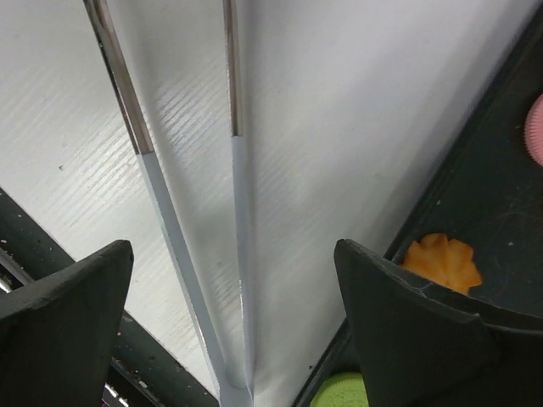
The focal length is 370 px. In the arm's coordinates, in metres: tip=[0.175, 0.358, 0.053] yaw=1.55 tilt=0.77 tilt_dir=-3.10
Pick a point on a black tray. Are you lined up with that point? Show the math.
Black tray: pixel (494, 198)
Where the gripper would land if lowered straight down: (238, 225)
Error right in the picture ≈ 0.130 m
Error up in the picture ≈ 0.015 m
Picture right, in the arm's axes = (cos(yaw), sin(yaw)) = (cos(1.55), sin(1.55)) = (0.021, 1.000)
Picture up, in the arm's axes = (-sin(yaw), cos(yaw)) = (-1.000, 0.021)
Move = error right × picture right + error up × picture up = 0.130 × (0.021, 1.000) + 0.015 × (-1.000, 0.021) = (-0.012, 0.130) m
Target = tip + move = (0.175, 0.358) + (-0.012, 0.130) = (0.163, 0.488) m
Distance to move = √((-0.012)² + 0.130²) = 0.131 m
Lined up (within 0.02 m)? 0.131 ≥ 0.02, so no
